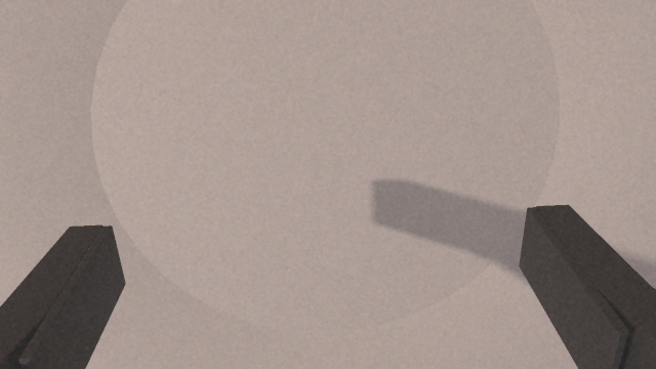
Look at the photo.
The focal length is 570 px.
> Would moving the gripper 0.03 m in its pointing direction leave it still before point (653, 230)?
1. No 2. Yes
2
> Looking at the wrist camera feed, what's the up/down separation between point (206, 364) and the gripper's pointing line?
1. down by 0.087 m 2. up by 0.087 m
1
> How far left or right of the fingertips is point (653, 230)?
1. left by 0.112 m 2. right by 0.112 m
2
